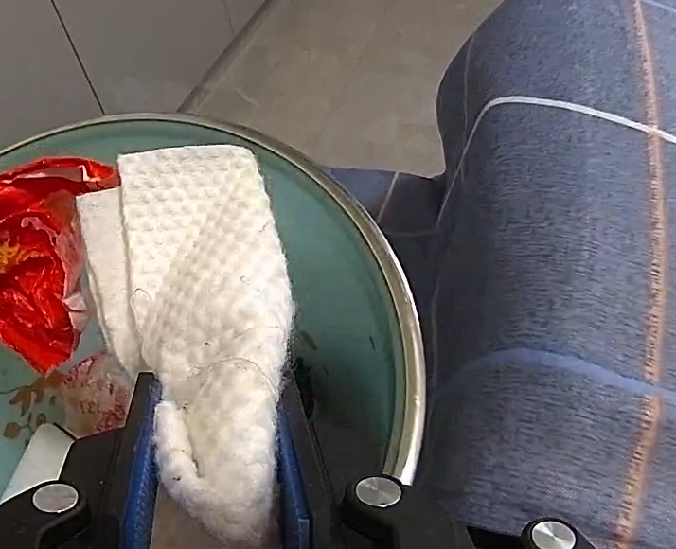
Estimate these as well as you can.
[request] How far is the white paper towel near x=205, y=283 from me, looking through this camera, in centimetres?
[reply] 13.2 cm
[request] The spot at x=360, y=448 is how far from the white paper towel near x=205, y=283, in centimetres?
[reply] 5.7 cm
[request] What is the depth value of the spot at x=58, y=212, in centimetres?
[reply] 16.5 cm
[request] Using depth, how far is the spot at x=549, y=416 from the spot at x=58, y=212, in centimetres?
[reply] 15.0 cm
[request] What's the depth of the spot at x=615, y=377 in this frame, in centimetres?
[reply] 12.5 cm
[request] What is the distance between the camera and the spot at x=387, y=154, in centimetres?
[reply] 104.2 cm
[request] Let me know the depth of the spot at x=380, y=276. [centimetres]
[reply] 16.9 cm
